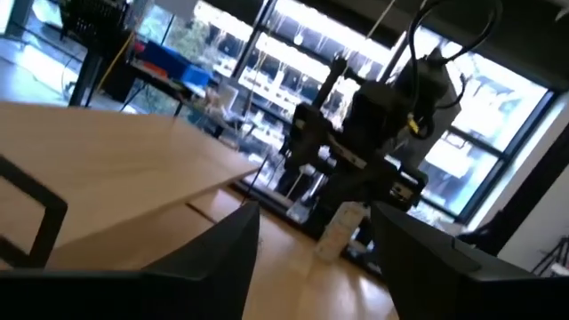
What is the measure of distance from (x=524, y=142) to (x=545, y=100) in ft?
1.691

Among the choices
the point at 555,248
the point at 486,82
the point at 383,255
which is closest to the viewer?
the point at 383,255

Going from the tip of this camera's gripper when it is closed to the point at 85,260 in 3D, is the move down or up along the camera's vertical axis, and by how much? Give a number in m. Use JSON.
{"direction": "down", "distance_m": 0.097}

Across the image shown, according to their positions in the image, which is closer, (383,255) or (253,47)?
(383,255)

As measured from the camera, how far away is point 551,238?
2949 millimetres

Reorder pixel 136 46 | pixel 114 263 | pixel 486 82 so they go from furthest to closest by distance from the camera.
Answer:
pixel 486 82 > pixel 136 46 > pixel 114 263

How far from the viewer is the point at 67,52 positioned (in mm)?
3448

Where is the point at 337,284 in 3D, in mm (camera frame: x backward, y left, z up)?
(-587, -103, -250)

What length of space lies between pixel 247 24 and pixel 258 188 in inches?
124.18

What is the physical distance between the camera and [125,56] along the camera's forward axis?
218.3 centimetres

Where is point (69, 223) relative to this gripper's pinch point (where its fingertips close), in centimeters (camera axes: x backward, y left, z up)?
(-7.2, 14.8, -1.9)

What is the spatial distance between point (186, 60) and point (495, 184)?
3597mm

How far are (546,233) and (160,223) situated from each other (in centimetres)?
387.5

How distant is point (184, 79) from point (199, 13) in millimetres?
1536

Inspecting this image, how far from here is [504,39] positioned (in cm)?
302.4

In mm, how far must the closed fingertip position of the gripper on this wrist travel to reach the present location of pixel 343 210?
552

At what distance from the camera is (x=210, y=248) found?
0.068 metres

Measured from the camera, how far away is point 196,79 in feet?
8.332

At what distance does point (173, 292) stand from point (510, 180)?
4.001m

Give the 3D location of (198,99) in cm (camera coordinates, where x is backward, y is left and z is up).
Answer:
(-222.4, 68.4, 49.5)

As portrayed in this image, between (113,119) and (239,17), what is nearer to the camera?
(113,119)

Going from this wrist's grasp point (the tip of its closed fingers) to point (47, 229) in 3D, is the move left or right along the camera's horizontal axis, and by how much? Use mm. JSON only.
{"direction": "left", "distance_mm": 133}

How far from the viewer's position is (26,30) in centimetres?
345.1

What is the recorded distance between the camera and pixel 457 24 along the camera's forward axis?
10.191 feet

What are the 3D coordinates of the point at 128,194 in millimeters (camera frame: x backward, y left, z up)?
(-243, 135, -26)

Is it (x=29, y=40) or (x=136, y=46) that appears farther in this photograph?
(x=29, y=40)

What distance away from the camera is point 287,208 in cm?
80.4
